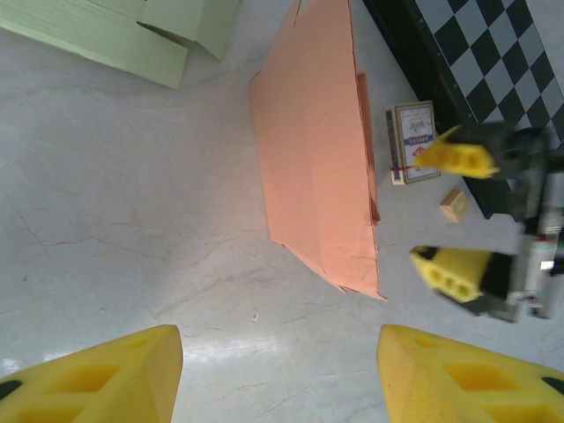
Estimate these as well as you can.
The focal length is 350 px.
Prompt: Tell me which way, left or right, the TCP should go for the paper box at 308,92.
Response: That's right.

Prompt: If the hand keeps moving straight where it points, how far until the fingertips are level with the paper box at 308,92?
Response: Estimated 14.4 centimeters.

